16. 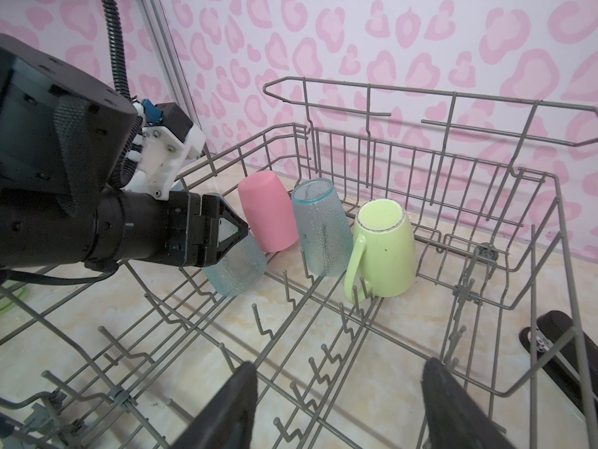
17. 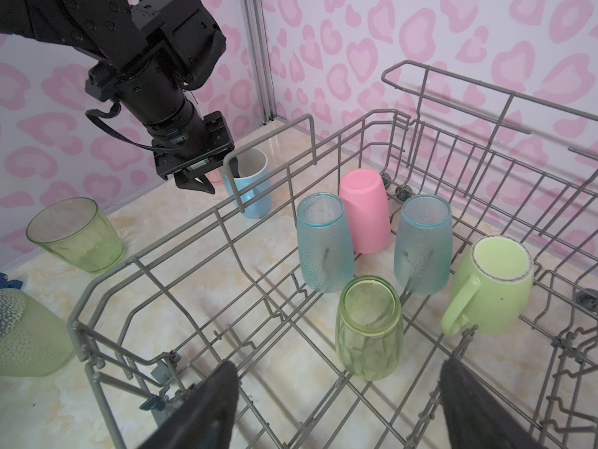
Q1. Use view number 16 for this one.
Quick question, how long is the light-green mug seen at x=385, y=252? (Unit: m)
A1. 0.121

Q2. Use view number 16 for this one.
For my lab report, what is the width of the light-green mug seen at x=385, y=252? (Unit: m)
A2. 0.079

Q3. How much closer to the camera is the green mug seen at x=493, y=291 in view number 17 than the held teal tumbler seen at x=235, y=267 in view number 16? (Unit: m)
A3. 0.075

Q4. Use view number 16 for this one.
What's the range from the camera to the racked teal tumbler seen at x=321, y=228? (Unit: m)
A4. 0.347

